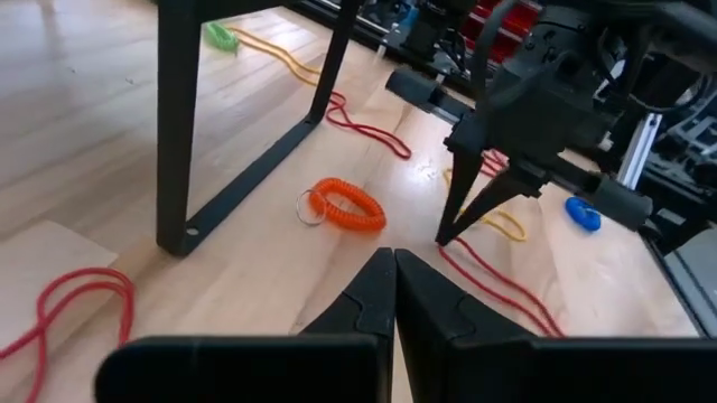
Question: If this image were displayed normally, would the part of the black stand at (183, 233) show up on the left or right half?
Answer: Left.

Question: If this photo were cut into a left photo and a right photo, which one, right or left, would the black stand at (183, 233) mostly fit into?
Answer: Left.

